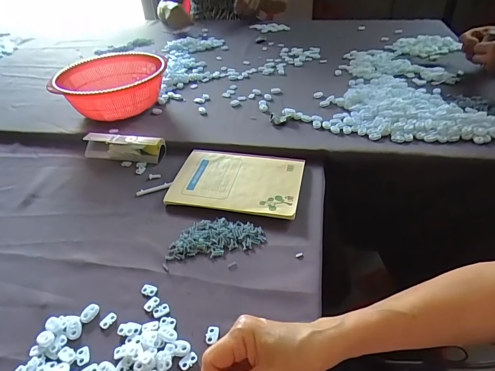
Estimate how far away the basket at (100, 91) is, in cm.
73.2
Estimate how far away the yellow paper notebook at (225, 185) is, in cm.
54.7
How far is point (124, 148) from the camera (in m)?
0.61
